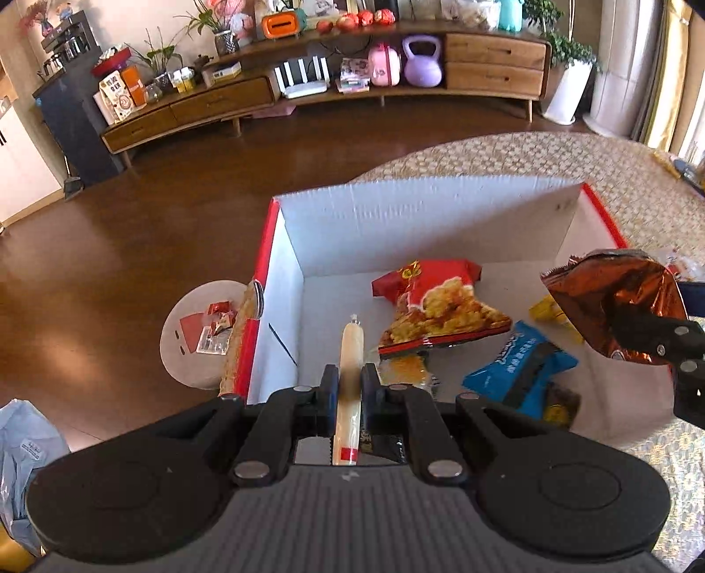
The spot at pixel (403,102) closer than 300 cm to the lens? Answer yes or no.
Yes.

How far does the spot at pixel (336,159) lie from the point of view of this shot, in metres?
1.325 m.

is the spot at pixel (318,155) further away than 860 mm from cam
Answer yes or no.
Yes.

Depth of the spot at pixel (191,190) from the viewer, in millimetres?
1387 mm.

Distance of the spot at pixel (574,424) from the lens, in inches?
8.4 in.

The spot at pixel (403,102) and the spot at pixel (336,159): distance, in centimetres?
60.6 cm.

